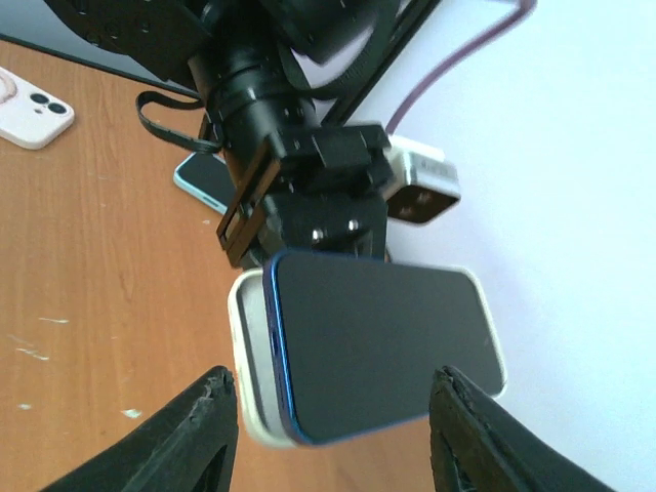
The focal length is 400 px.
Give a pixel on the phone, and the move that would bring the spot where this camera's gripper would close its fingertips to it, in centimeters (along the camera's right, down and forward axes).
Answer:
(384, 338), offset (2.3, 0.7, 7.4)

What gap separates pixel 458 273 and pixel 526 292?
305 millimetres

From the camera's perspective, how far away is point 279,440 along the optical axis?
5.75 inches

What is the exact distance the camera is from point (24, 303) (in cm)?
31.4

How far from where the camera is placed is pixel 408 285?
194 mm

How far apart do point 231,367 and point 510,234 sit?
368mm

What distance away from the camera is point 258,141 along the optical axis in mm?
197

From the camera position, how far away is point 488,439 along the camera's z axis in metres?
0.07

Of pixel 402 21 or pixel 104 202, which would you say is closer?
pixel 104 202

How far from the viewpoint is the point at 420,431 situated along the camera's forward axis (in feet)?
1.55

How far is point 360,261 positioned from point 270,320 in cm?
5.3

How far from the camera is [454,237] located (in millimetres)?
567

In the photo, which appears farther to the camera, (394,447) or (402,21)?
(402,21)

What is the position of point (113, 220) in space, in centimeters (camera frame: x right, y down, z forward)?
(-21.4, -2.3, 39.8)

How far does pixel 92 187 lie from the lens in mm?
407

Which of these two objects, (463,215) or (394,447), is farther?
(463,215)

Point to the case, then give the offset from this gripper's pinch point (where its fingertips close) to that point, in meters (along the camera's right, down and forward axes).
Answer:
(249, 349), offset (-0.033, 0.010, 0.069)

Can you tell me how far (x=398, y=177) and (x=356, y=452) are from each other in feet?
1.02

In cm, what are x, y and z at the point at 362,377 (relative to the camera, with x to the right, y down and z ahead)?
(1.3, 5.2, 15.5)
